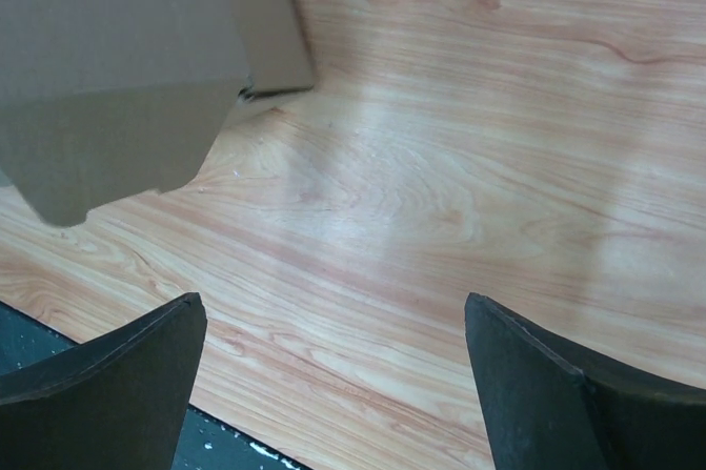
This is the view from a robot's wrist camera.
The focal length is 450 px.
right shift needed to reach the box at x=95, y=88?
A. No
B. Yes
A
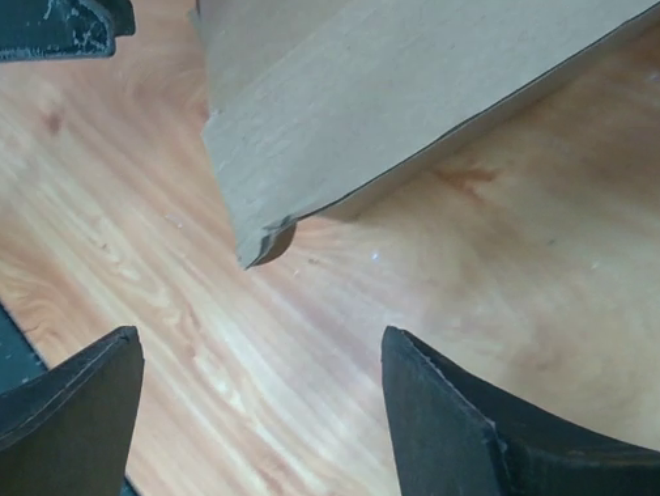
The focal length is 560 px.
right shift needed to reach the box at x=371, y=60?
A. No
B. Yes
B
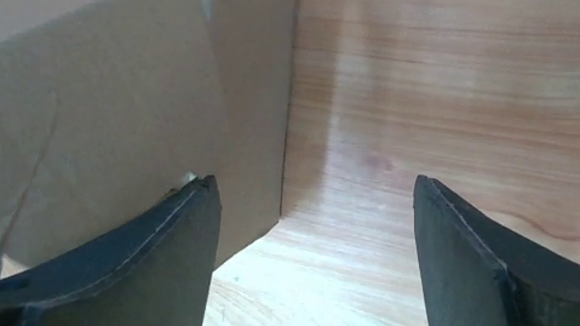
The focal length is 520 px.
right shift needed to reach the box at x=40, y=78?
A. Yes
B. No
B
